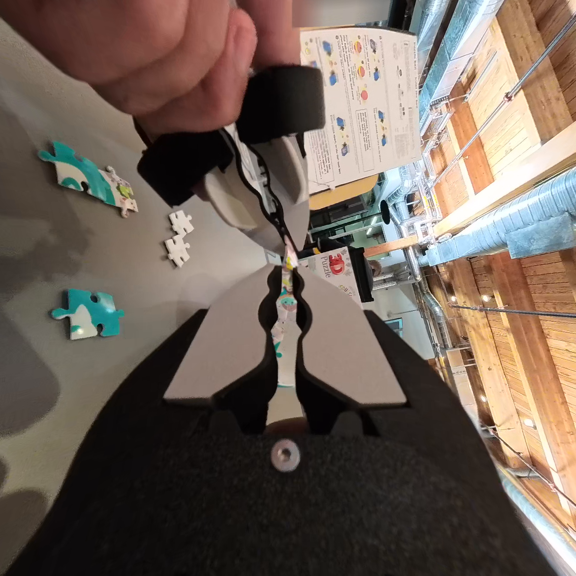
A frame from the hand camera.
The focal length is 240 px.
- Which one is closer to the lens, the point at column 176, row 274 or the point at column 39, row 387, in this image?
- The point at column 39, row 387
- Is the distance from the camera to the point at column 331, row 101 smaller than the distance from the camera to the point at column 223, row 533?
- No
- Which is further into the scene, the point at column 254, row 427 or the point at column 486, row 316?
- The point at column 486, row 316
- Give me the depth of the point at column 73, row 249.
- ~14.2cm
